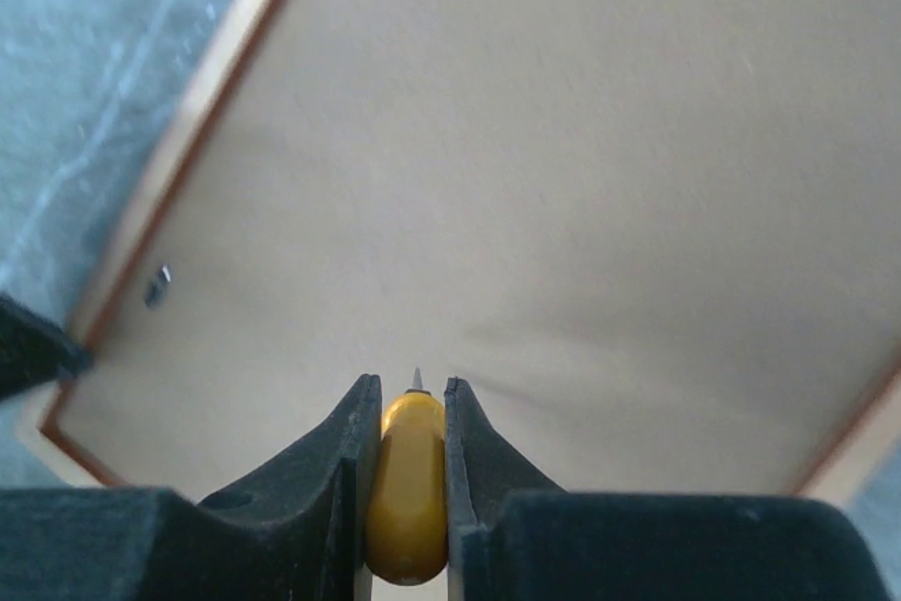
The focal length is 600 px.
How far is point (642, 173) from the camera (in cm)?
24.8
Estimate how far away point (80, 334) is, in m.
0.31
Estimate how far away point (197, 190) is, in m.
0.29
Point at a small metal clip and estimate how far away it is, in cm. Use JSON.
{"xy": [160, 281], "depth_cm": 29.8}
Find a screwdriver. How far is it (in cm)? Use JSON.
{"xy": [405, 523], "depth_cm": 9.5}
